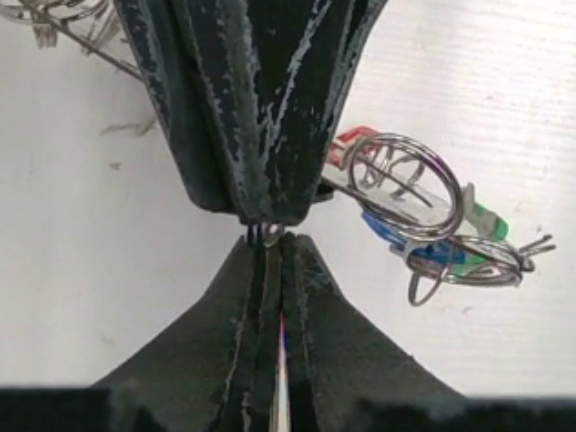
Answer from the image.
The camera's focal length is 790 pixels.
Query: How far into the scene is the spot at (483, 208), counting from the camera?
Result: 35.6 centimeters
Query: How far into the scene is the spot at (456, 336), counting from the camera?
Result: 36.5 centimeters
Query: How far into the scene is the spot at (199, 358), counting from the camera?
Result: 8.8 centimeters
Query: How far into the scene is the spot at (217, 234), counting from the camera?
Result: 35.2 centimeters
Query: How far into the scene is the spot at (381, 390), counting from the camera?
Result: 7.9 centimeters
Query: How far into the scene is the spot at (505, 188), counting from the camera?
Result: 35.5 centimeters
